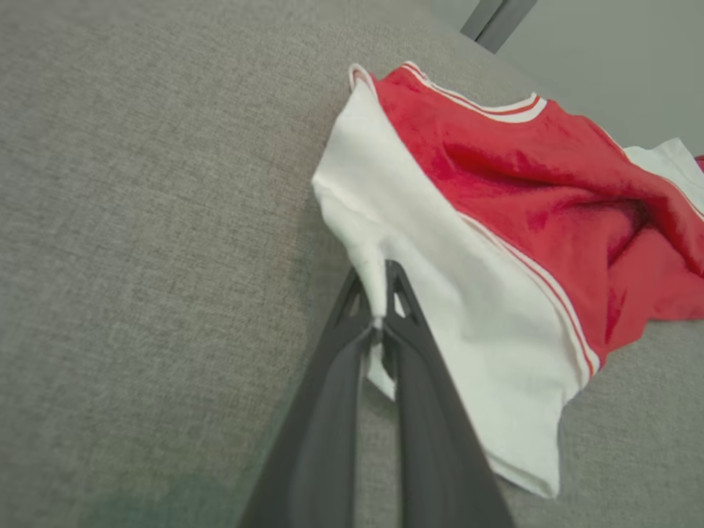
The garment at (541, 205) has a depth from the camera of 17.5 centimeters.
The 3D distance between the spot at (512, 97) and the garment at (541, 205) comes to 13.7 centimeters.
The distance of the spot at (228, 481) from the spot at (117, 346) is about 4.6 centimeters.
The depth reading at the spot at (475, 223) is 15.0 centimeters.
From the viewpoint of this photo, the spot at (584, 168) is 18.6 centimeters away.
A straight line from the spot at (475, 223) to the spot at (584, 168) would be 9.0 centimeters long.
